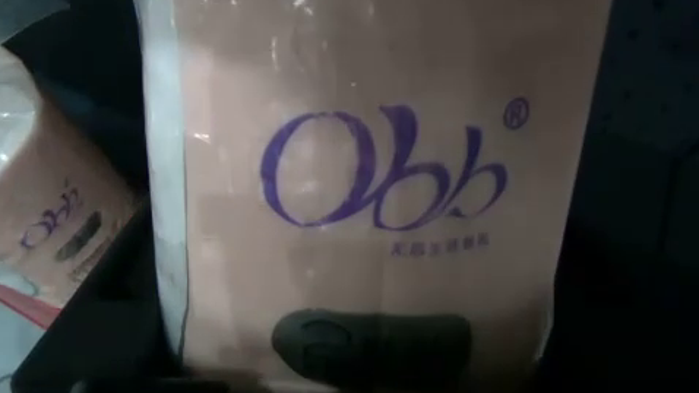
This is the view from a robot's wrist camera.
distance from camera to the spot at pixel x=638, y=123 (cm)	37.6
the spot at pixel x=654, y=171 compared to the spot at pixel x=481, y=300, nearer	spot at pixel x=481, y=300
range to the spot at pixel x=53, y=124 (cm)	16.3
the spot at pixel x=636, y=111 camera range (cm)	36.9
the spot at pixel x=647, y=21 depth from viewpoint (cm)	31.4
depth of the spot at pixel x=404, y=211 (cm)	6.5
